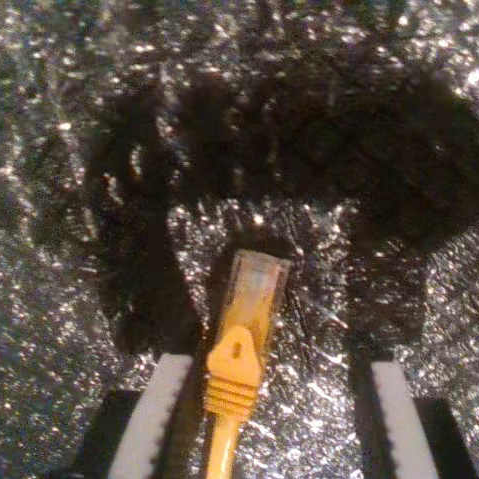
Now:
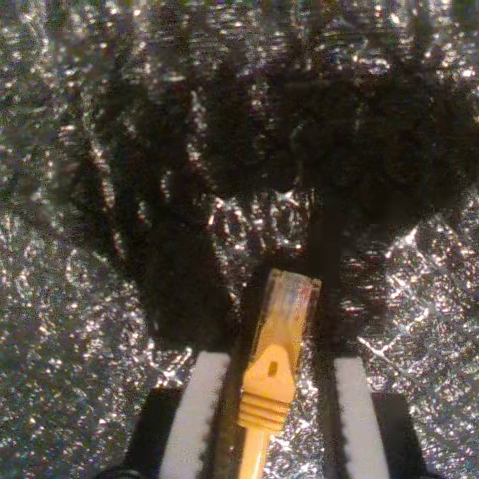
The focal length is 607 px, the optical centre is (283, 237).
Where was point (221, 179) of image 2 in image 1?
[193, 156]
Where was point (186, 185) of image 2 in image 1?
[157, 162]
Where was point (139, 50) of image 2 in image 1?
[104, 19]
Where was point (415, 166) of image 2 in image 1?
[393, 141]
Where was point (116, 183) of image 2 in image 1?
[85, 158]
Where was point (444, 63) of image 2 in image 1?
[420, 31]
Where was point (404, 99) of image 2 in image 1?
[380, 70]
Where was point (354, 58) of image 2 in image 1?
[326, 26]
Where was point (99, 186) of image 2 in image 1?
[67, 162]
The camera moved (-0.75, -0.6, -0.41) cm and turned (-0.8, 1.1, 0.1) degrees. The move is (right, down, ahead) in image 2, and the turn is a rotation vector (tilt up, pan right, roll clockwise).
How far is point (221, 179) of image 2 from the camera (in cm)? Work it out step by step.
Same point in image 1: (193, 156)
Lens distortion: small
Corrected for the turn = (193, 156) rotated by (0.8, -1.1, -0.1) degrees = (181, 147)
Parallax in x = 181 - 221 = -40 px
Pixels from centre = 181 - 283 = -102 px
Depth = (focal length · move right - pixels from centre · move ahead) / parallax = (607 · (-0.75) - (-102) · (-0.41)) / (-40) = (-455.25 - 41.82) / (-40) = -497.07 / (-40) = 12.4 cm
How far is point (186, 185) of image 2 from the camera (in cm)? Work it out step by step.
Same point in image 1: (157, 162)
Lens distortion: small
Corrected for the turn = (157, 162) rotated by (0.8, -1.1, -0.1) degrees = (144, 153)
Parallax in x = 144 - 186 = -42 px
Pixels from centre = 144 - 283 = -139 px
Depth = (focal length · move right - pixels from centre · move ahead) / parallax = (607 · (-0.75) - (-139) · (-0.41)) / (-42) = (-455.25 - 56.99) / (-42) = -512.24 / (-42) = 12.2 cm
